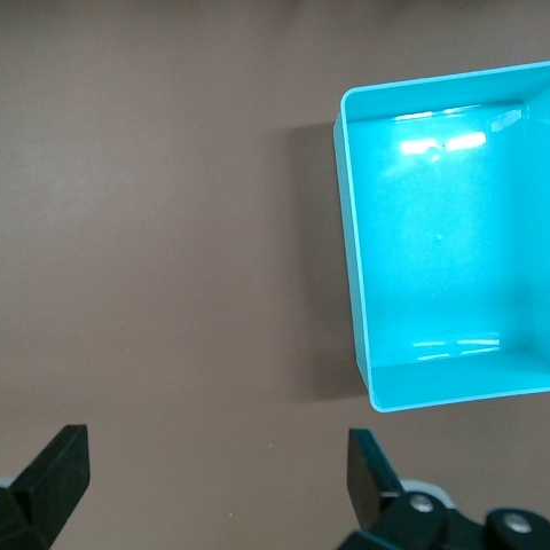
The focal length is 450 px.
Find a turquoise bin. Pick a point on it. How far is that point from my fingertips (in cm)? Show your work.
Where the fingertips would meet: pixel (222, 438), depth: about 16.4 cm
Turquoise bin: pixel (470, 229), depth: about 52.5 cm
Ahead = object depth - fingertip depth = 52.5 - 16.4 = 36.1 cm
Right of the fingertips: about 27.1 cm
Down from the fingertips: about -11.6 cm
Total distance = sqrt(ahead^2 + right^2 + down^2) = sqrt(36.1^2 + 27.1^2 + (-11.6)^2) = 46.6 cm
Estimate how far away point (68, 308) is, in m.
0.54
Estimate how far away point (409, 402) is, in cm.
45.2
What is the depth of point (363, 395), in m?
0.55
